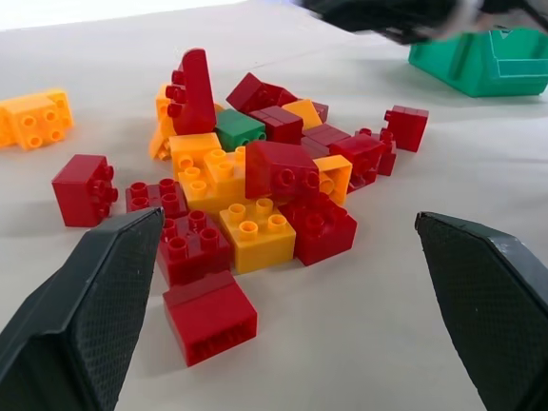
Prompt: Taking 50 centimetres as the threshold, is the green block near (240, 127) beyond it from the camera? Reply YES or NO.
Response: NO.

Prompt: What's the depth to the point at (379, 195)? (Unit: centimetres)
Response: 26.6 centimetres or so.

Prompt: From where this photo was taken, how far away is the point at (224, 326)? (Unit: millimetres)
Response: Estimated at 144 millimetres.

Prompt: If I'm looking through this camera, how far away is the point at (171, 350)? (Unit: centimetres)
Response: It's 15.6 centimetres away.

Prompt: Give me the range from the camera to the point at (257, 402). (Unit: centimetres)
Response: Its depth is about 13.7 centimetres.

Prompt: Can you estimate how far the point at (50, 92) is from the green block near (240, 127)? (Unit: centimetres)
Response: Just about 15.9 centimetres.

